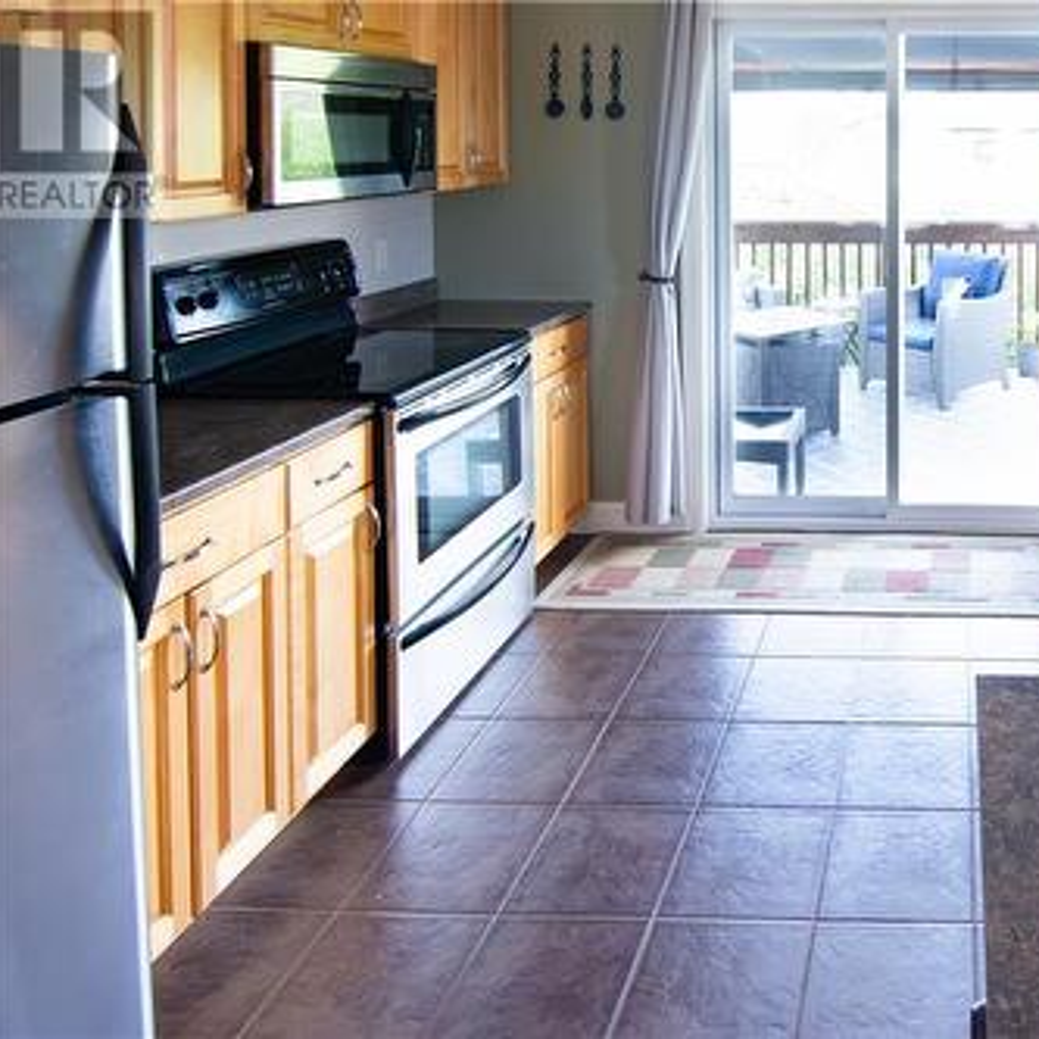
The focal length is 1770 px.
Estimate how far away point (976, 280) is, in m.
6.609
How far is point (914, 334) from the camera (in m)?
6.684
